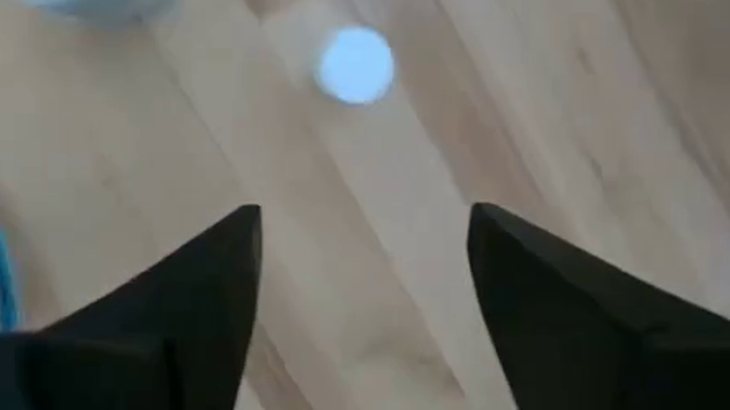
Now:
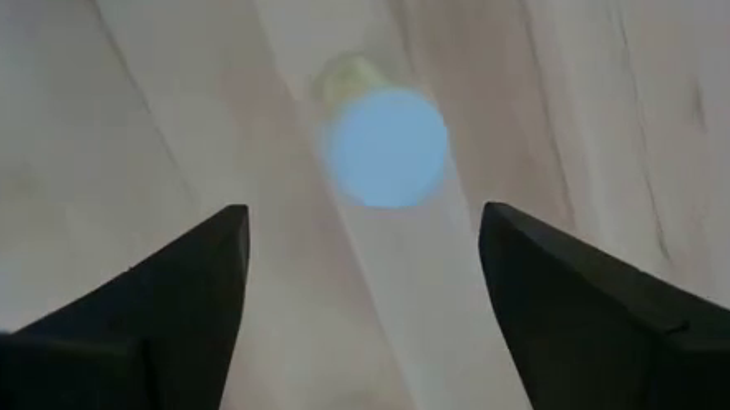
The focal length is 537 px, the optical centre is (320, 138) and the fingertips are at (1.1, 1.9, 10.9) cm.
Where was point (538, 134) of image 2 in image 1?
[473, 89]
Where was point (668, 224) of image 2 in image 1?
[594, 149]
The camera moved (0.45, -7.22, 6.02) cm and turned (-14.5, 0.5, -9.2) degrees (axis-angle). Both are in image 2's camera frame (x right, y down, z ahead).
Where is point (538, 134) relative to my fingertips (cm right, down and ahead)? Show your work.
Match in image 1: (473, 89)
Lens distortion: small
With the camera's turn undone = (473, 89) rotated by (14.5, -0.5, 9.2) degrees = (493, -27)
Disparity in y = -27 - 134 = -161 px
Pixels from centre = -27 - 138 = -165 px
Depth = (focal length * move down - pixels from centre * move ahead) / disparity = (537 * (-7.22) - (-165) * 6.02) / (-161) = (-3877.14 - (-993.3)) / (-161) = -2883.84 / (-161) = 17.9 cm
Right of the camera = (x - centre x) * depth / focal length = (538 - 320) * 17.9 / 537 = 7.3 cm
Down from the camera = (y - centre y) * depth / focal length = (134 - 138) * 17.9 / 537 = -0.1 cm
From the fingertips = (right, down, depth) - fingertips = (7.3, -0.1, 17.9) - (1.1, 1.9, 10.9) = (6.2, -2.0, 7.0) cm
Between the fingers? no
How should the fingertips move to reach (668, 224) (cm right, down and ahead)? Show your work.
Match in image 1: (594, 149)
Lens distortion: small
With the camera's turn undone = (594, 149) rotated by (14.5, -0.5, 9.2) degrees = (598, 56)
Disparity in y = 56 - 224 = -168 px
Pixels from centre = 56 - 138 = -82 px
Depth = (focal length * move down - pixels from centre * move ahead) / disparity = (537 * (-7.22) - (-82) * 6.02) / (-168) = (-3877.14 - (-493.64)) / (-168) = -3383.5 / (-168) = 20.1 cm
Right of the camera ~ 13.2 cm
Down from the camera ~ 3.3 cm
From the fingertips = (right, down, depth) - fingertips = (13.2, 3.3, 20.1) - (1.1, 1.9, 10.9) = (12.1, 1.4, 9.2) cm
Between the fingers? no
